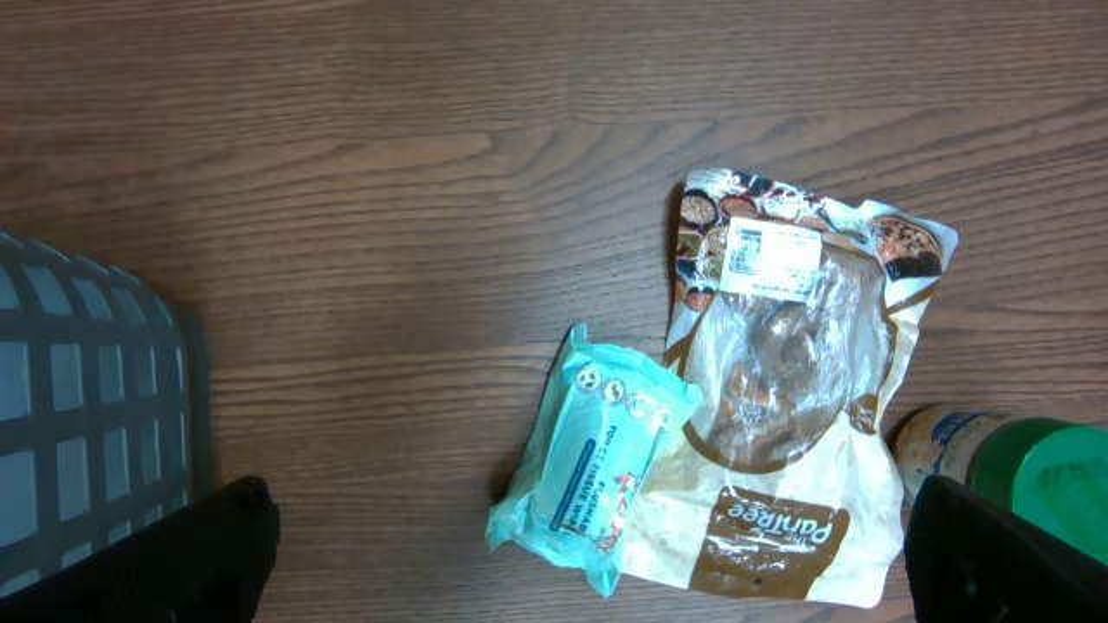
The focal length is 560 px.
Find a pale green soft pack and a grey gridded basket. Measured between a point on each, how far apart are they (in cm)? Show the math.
Pale green soft pack: at (617, 405), depth ≈ 29.3 cm
Grey gridded basket: at (101, 466), depth ≈ 20.6 cm
Offset across the image ≈ 20.0 cm
Depth offset = 29.3 - 20.6 = 8.7 cm
Straight-line distance = √(offset across the image² + depth offset²) = √(20.0² + 8.7²) = 21.8 cm
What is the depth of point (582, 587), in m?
0.31
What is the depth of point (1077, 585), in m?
0.06
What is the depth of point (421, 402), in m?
0.32
